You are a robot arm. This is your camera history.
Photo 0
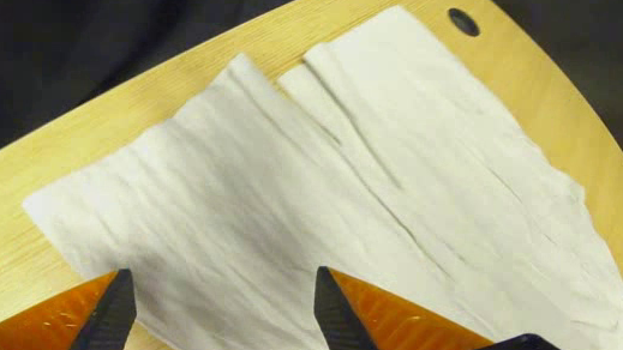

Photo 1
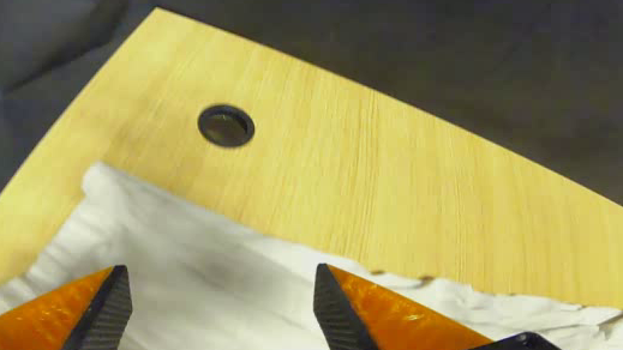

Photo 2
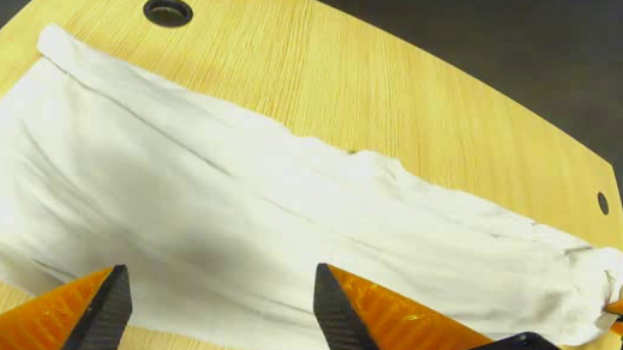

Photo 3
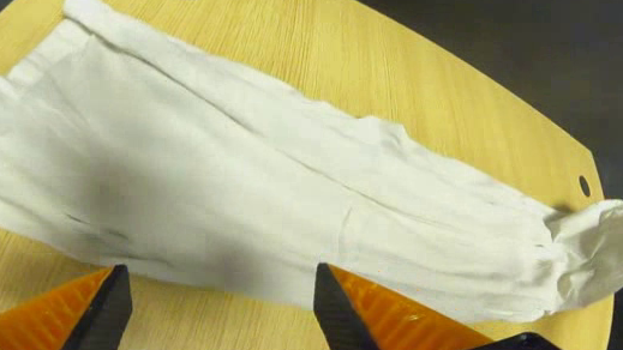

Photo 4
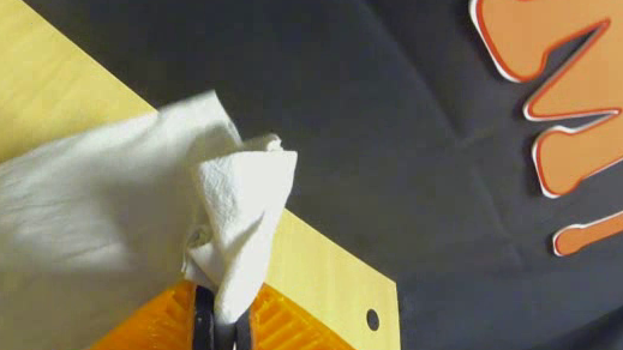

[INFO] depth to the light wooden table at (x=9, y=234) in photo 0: 8.2 inches
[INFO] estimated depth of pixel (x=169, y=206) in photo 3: 10.2 inches
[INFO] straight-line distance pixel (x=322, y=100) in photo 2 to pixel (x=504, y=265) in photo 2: 12.1 inches
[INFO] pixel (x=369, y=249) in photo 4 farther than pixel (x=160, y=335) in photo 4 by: 25.0 inches
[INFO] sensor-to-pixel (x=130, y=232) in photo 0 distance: 9.7 inches
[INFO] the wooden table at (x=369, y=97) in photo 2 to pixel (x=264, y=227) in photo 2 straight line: 9.0 inches
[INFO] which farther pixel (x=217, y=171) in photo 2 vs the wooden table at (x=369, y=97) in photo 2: the wooden table at (x=369, y=97) in photo 2
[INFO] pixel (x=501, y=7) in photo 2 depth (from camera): 16.8 inches
